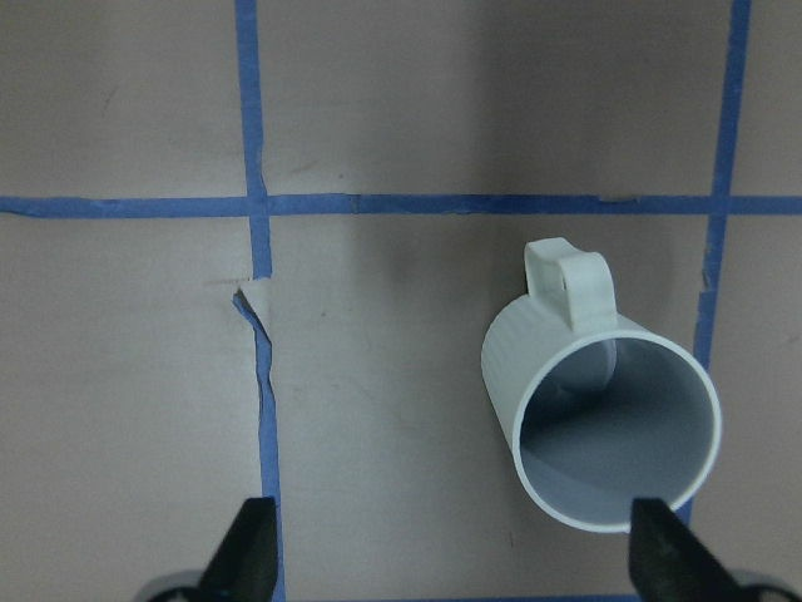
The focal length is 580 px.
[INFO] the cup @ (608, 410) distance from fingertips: 0.173 meters.
